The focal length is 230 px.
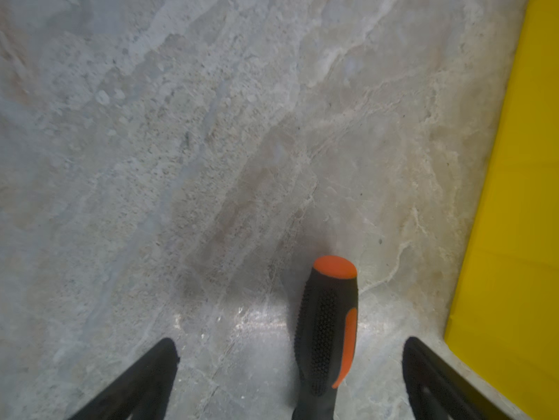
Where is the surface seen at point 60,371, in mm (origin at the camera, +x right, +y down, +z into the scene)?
(-113, 78, 125)

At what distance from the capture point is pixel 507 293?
0.11 meters

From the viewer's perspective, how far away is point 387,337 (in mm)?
145

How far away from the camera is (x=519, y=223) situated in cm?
11.4

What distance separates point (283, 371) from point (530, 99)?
0.20m

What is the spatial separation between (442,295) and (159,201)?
0.18 metres

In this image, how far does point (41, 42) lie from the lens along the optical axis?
0.11 meters

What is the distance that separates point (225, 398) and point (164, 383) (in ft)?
0.22

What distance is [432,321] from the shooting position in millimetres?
147

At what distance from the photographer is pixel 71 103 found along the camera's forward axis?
11.6 centimetres

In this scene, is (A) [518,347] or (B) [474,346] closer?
(A) [518,347]

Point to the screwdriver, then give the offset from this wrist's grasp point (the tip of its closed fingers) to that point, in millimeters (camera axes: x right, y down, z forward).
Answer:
(324, 327), offset (18, 2, 20)

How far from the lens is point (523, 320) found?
10.4cm

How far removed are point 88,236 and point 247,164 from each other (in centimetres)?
8.5

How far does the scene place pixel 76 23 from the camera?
4.50 inches

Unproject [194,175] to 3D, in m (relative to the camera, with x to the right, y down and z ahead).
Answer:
(-0.044, -0.017, 0.125)
